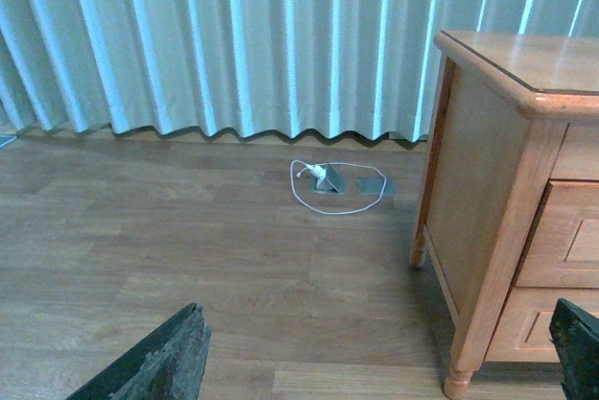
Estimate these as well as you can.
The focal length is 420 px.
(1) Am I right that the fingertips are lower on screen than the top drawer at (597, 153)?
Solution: yes
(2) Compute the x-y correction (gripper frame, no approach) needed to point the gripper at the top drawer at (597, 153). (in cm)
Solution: right: 26.4cm; down: 6.9cm
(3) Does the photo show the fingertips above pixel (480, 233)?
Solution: no
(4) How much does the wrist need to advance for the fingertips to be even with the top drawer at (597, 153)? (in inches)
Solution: 13.2in
